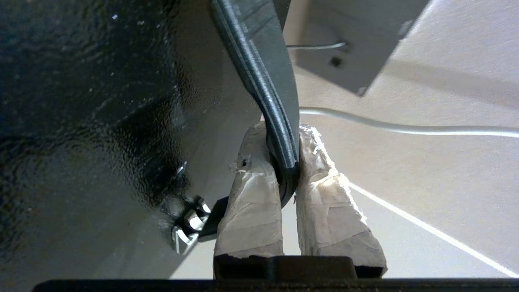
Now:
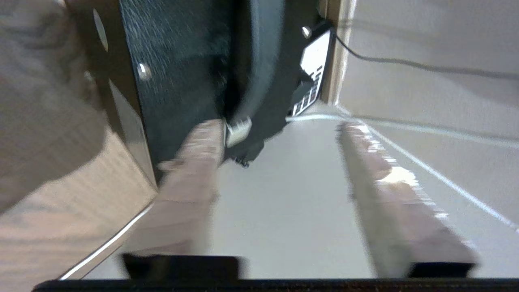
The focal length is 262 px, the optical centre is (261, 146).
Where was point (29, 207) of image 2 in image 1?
out of view
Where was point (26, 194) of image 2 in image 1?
out of view
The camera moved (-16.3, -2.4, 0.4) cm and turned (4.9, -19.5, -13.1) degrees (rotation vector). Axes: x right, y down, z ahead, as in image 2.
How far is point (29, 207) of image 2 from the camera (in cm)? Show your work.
In image 1: out of view, so can't triangulate
Estimated depth ≈ 32.8 cm
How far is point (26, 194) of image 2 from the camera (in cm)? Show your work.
In image 1: out of view, so can't triangulate
Estimated depth ≈ 31.5 cm
